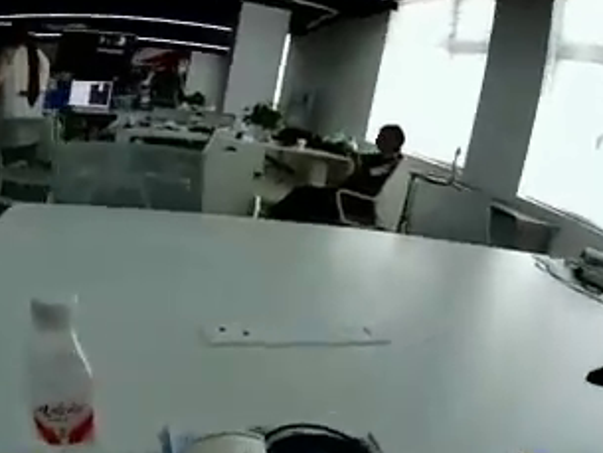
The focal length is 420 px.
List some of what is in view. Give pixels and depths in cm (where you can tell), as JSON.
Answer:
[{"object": "white counter", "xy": [463, 366], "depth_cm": 58.9}, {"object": "water bottle", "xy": [58, 392]}]

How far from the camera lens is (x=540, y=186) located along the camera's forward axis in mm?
2609

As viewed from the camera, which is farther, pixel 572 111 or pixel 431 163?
pixel 431 163

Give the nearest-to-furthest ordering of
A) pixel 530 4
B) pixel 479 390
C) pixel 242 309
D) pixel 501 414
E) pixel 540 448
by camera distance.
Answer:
pixel 540 448 < pixel 501 414 < pixel 479 390 < pixel 242 309 < pixel 530 4

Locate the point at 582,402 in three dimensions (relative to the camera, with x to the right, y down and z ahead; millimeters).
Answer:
(481, 274, 539)

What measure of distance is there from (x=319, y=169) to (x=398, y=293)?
3042 millimetres

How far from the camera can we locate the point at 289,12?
220.22 inches

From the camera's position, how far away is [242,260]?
2.723 feet

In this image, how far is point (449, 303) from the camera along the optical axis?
837 millimetres

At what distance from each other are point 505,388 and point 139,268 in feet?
2.107

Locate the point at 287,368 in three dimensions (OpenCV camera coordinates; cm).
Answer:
(-1.7, 17.9, 50.4)

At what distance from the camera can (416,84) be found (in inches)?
157.16

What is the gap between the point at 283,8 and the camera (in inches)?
217.18

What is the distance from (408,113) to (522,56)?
1.527 metres

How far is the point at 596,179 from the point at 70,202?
110.01 inches

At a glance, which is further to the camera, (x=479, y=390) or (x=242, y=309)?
(x=242, y=309)

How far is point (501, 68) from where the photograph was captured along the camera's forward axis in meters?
2.924

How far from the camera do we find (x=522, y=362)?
64.0cm
